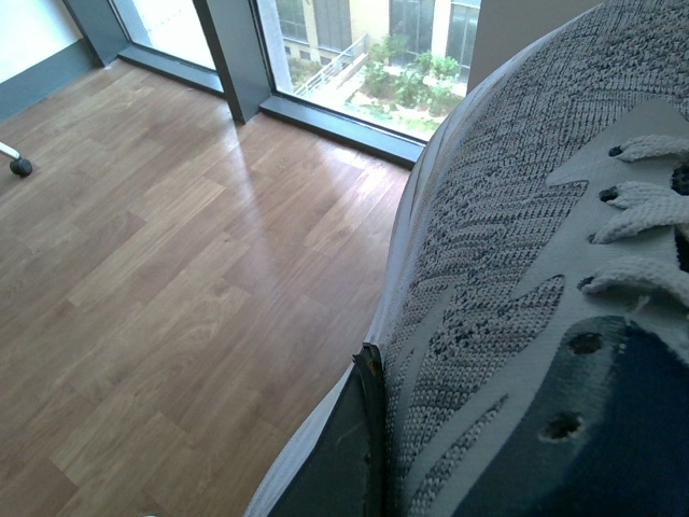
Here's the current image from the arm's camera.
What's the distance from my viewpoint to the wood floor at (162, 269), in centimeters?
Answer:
Close to 111.4 centimeters.
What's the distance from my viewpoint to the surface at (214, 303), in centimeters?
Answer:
Close to 104.0 centimeters.
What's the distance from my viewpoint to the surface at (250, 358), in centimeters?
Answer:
Close to 94.0 centimeters.
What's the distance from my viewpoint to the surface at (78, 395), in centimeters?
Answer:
Close to 91.4 centimeters.
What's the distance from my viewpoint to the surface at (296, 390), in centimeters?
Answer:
Close to 88.7 centimeters.
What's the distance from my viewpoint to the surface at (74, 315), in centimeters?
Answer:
Close to 104.3 centimeters.
